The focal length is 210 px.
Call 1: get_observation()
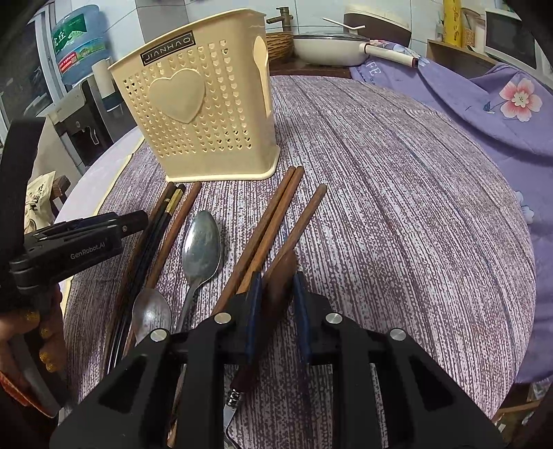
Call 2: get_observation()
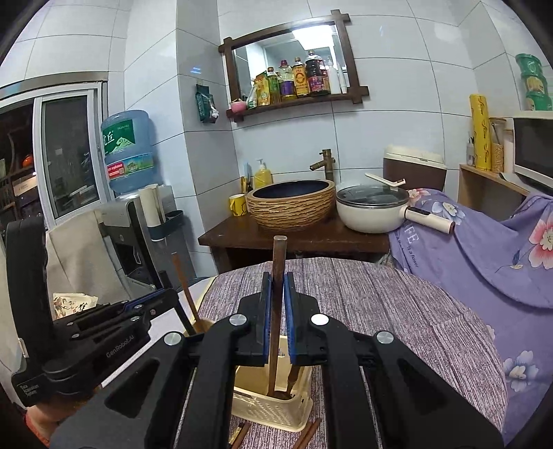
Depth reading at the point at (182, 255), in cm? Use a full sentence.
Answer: In camera coordinates, the point at (182, 255) has a depth of 104.1 cm.
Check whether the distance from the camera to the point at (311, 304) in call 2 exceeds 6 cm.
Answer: Yes.
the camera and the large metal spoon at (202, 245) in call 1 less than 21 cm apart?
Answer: Yes.
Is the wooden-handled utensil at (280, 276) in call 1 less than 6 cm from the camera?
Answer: No.
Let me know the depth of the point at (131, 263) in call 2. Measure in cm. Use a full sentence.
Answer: The distance from the camera to the point at (131, 263) in call 2 is 91.6 cm.
